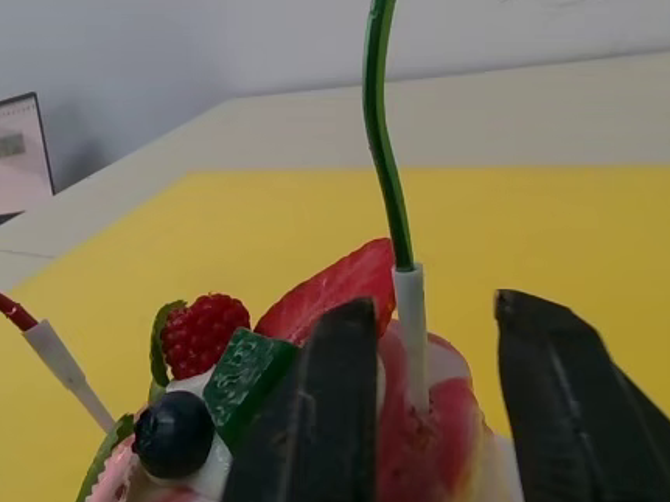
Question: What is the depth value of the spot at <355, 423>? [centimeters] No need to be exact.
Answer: 7 centimeters

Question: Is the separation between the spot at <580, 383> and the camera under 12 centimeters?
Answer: Yes

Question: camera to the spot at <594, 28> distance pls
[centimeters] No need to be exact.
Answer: 57 centimeters

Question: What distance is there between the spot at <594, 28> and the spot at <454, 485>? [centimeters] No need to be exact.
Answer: 58 centimeters

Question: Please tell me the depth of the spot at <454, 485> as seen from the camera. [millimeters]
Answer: 101 millimeters

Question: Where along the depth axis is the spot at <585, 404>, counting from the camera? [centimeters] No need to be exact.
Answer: 7 centimeters

